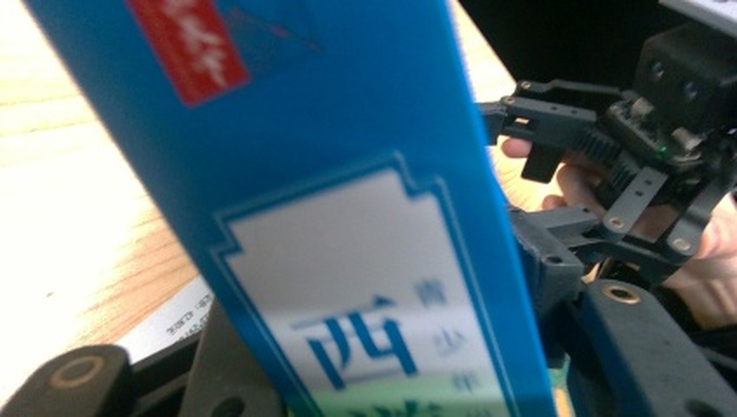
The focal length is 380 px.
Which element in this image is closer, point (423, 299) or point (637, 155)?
point (423, 299)

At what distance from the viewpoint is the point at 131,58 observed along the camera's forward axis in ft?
0.116

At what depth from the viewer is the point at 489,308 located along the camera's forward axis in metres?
0.048

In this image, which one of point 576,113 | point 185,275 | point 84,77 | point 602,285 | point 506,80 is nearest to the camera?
point 84,77

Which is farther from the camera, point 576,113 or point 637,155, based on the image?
point 576,113

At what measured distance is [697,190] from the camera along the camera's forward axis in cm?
16.1

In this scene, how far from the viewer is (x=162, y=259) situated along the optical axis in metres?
0.137

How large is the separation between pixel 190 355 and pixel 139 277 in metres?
0.077

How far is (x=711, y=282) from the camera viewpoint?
8.32 inches

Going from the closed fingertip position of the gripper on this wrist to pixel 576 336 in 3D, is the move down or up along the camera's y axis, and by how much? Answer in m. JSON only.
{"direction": "down", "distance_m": 0.018}

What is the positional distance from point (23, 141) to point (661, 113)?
0.266 meters

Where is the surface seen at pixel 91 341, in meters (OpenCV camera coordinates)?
(-0.085, 0.041, 0.115)

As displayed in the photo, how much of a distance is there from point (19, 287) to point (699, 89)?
0.260 meters

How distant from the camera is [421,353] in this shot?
0.172 ft

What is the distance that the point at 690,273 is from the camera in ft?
0.707

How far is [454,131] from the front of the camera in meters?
0.038

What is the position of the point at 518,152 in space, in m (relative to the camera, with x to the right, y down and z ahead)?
(0.089, -0.033, 0.221)

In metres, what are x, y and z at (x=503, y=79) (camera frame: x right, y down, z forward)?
(0.161, -0.153, 0.445)

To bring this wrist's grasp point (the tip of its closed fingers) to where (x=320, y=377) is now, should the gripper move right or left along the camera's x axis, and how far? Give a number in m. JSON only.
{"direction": "left", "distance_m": 0.018}

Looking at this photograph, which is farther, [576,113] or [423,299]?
[576,113]

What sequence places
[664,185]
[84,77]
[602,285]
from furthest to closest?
[664,185]
[602,285]
[84,77]

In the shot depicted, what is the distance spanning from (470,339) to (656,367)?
29mm

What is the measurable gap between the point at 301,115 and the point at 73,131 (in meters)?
0.143

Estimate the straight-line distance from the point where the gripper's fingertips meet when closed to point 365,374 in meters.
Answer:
0.062

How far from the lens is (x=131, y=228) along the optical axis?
0.135 meters

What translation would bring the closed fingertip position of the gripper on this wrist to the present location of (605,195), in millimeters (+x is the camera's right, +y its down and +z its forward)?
(115, -13, 84)

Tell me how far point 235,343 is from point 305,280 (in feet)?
0.083
